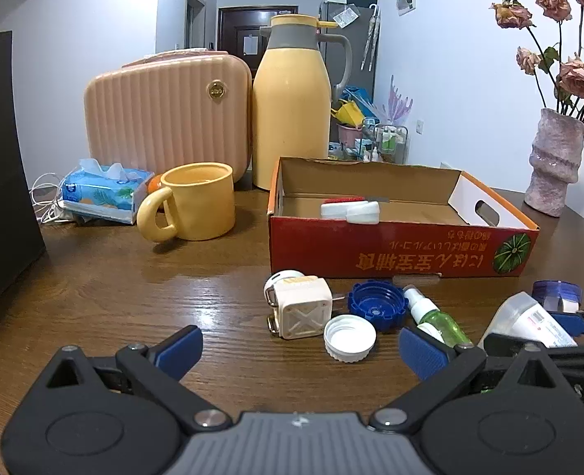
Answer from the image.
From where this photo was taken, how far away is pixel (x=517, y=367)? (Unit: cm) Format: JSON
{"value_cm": 6.9}
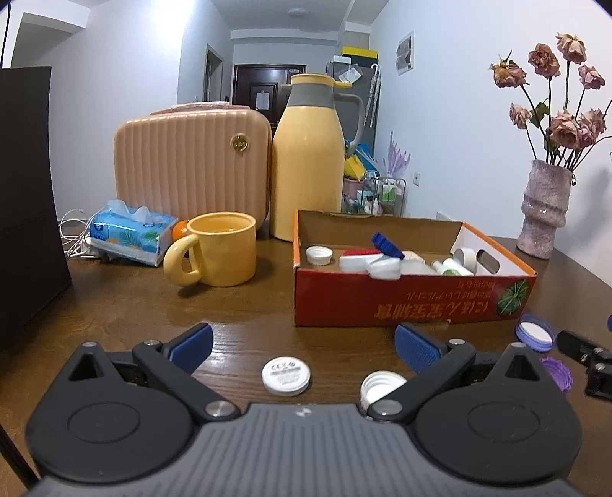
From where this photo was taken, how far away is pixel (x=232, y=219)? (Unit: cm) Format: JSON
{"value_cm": 42.1}
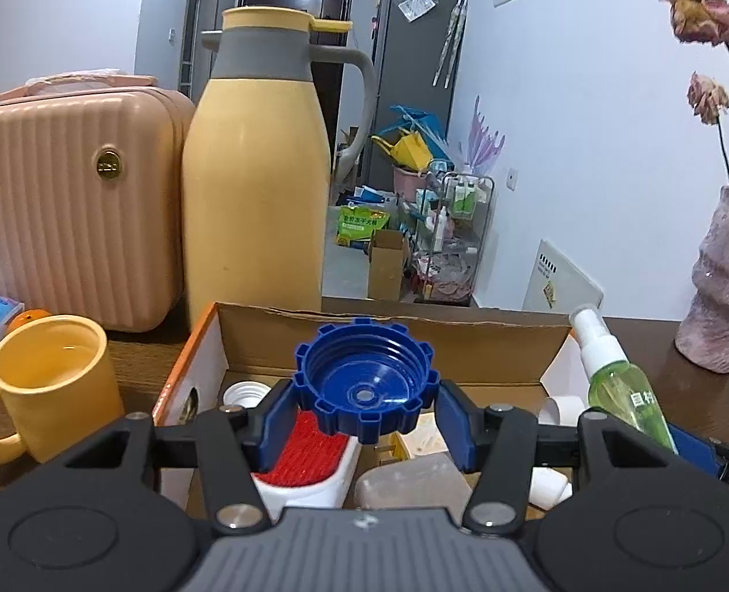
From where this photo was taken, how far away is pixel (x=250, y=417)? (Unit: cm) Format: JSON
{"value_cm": 11.0}
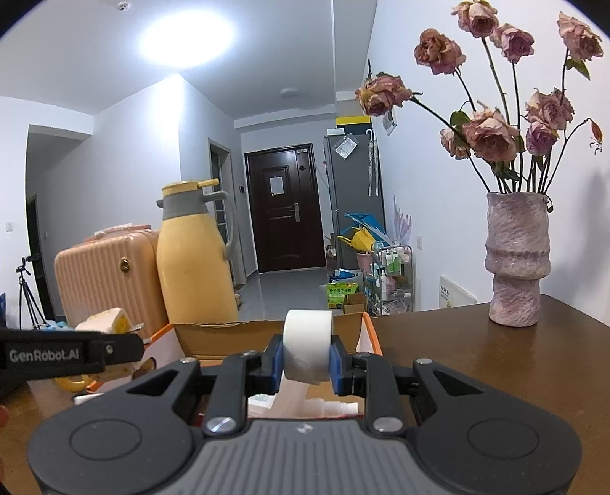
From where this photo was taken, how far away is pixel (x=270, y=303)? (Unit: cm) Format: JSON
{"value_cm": 336.3}
